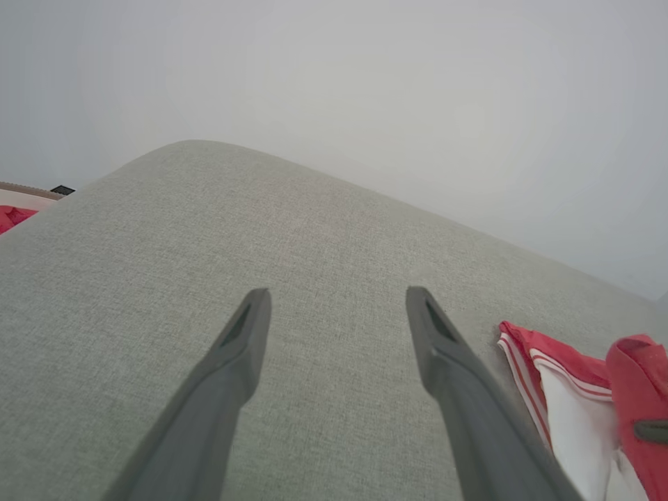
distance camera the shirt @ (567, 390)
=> 9.4 inches
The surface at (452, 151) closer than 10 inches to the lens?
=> No
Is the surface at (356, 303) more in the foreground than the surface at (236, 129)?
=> Yes
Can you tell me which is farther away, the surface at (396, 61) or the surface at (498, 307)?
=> The surface at (396, 61)
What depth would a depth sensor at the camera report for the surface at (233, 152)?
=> 18.1 inches
